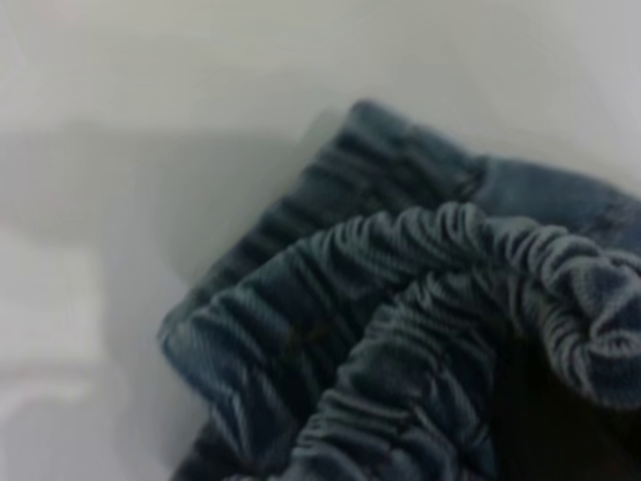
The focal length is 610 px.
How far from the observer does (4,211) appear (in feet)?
0.560

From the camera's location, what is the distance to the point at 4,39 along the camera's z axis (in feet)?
0.565

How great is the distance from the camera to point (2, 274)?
17.0 centimetres

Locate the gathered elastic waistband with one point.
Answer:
(401, 302)
